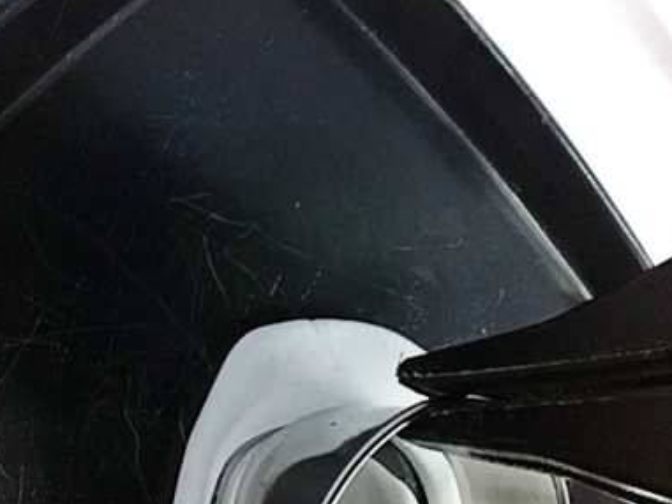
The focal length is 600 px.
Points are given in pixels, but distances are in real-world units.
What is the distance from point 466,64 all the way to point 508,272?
0.073m

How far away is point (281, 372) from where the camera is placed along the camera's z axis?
5.51 inches

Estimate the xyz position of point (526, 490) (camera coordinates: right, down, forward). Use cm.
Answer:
(4.8, 5.9, 13.6)

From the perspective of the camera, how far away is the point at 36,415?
111 millimetres

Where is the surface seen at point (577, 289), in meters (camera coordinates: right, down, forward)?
(0.093, 0.014, 0.218)

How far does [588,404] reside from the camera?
8.9 centimetres

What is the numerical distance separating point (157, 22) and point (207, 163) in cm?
4.0

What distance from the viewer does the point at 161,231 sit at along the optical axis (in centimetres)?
13.3

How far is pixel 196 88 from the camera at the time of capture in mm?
144

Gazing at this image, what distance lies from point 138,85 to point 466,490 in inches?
5.09

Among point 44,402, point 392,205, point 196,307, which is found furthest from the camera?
point 392,205

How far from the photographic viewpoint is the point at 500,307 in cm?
19.2

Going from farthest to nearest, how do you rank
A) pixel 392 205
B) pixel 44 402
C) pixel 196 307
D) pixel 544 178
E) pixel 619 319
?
pixel 544 178, pixel 392 205, pixel 196 307, pixel 44 402, pixel 619 319

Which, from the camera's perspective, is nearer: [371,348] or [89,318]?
[89,318]

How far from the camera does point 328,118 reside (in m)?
0.165

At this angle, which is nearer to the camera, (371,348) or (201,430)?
(201,430)

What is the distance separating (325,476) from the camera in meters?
0.108

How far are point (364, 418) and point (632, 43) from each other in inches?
10.65

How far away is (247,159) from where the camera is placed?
0.149 meters

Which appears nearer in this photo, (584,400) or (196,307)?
(584,400)

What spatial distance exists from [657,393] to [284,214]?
99 millimetres

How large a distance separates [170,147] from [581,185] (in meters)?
0.160

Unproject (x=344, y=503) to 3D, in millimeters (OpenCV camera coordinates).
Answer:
(3, 60, 136)
